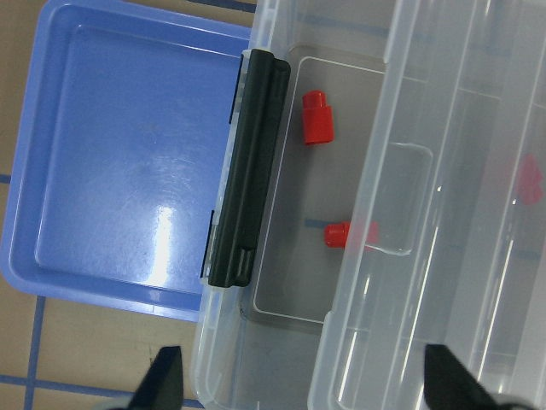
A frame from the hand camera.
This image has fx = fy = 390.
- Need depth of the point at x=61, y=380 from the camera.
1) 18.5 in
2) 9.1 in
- 1) 18.5 in
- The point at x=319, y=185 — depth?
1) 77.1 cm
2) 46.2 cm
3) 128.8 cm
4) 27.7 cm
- 2) 46.2 cm
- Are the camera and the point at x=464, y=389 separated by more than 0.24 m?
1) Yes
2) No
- 2) No
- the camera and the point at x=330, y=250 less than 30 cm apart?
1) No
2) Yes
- 1) No
